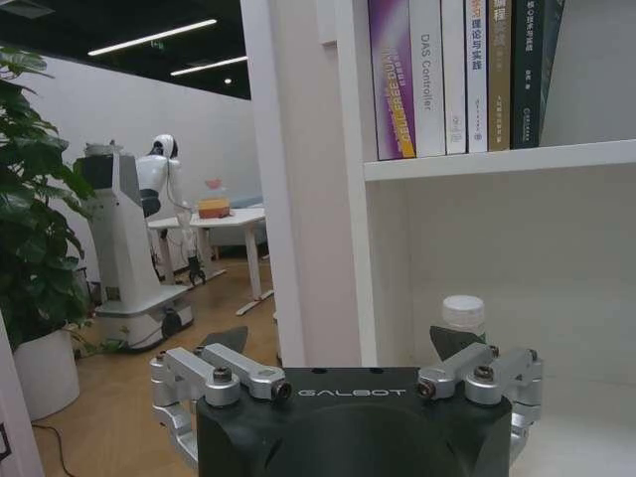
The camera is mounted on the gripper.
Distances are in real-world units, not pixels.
distance between the point at x=211, y=219 and the point at x=79, y=27 - 191.1 inches.
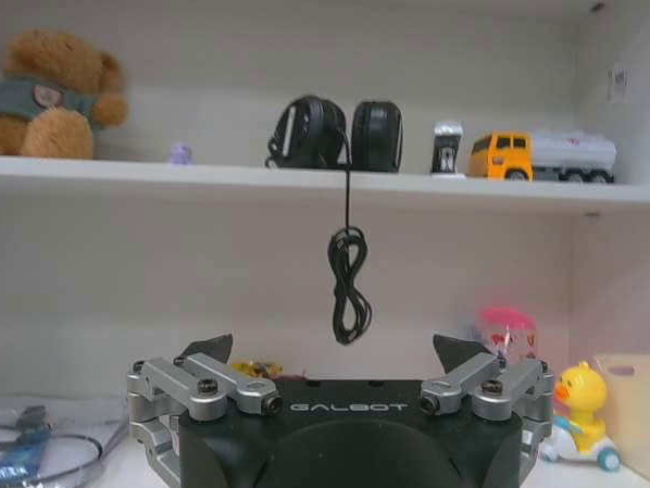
distance between the point at x=537, y=30 and the point at x=488, y=132 - 7.9 inches.
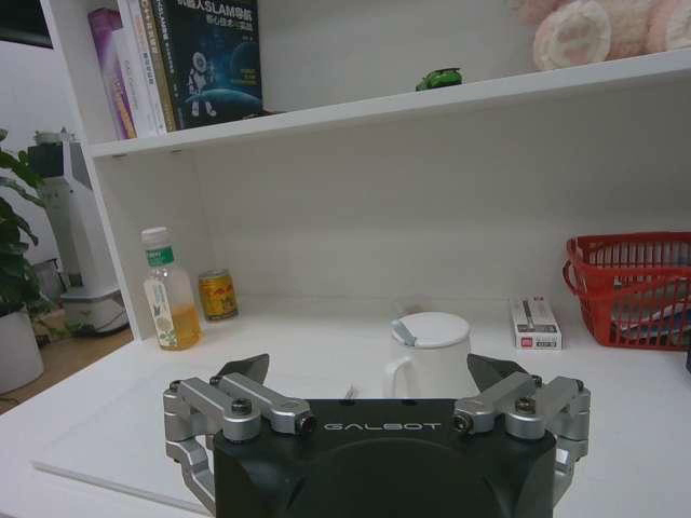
distance between the point at x=348, y=379 and the point at x=133, y=468 - 10.3 inches.
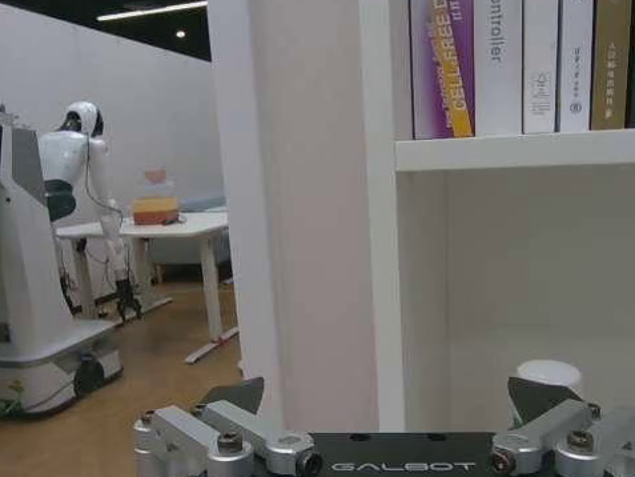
distance between the point at x=119, y=19 and the point at x=112, y=432 - 174.3 inches.
